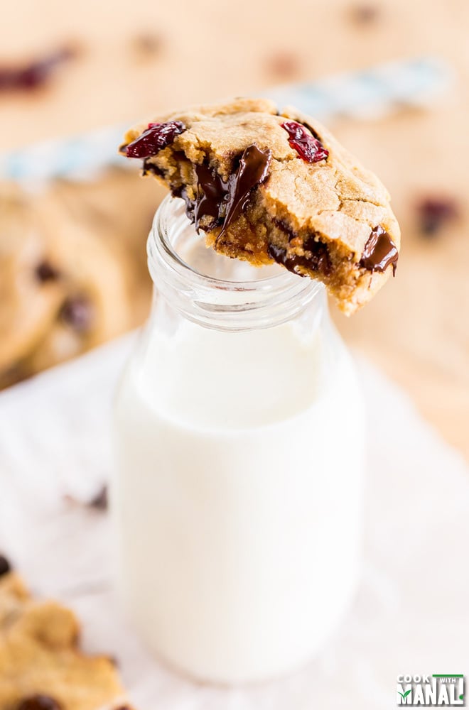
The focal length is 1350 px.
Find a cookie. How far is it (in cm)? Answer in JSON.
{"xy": [276, 192], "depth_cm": 30.4}
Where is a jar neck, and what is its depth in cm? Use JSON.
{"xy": [222, 280], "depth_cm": 33.8}
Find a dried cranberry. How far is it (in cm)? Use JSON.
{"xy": [154, 139], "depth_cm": 31.1}
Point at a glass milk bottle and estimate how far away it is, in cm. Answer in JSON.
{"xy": [235, 463], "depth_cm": 35.9}
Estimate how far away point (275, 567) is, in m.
0.39
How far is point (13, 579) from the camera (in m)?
0.43
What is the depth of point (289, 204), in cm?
30.3
